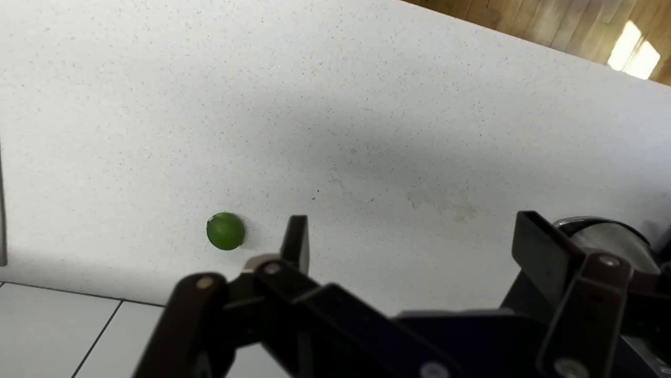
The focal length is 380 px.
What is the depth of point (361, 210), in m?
0.678
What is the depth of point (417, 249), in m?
0.720
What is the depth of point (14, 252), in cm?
66.7
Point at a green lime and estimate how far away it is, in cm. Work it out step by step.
Position in the image: (225, 231)
Edge pixels: (206, 231), (246, 231)
Apparent size = 246 - 206 = 40 px
Physical size ≈ 6.4 cm
Distance = focal length × physical size / apparent size = 380 × 6.4 / 40 = 60.8 cm
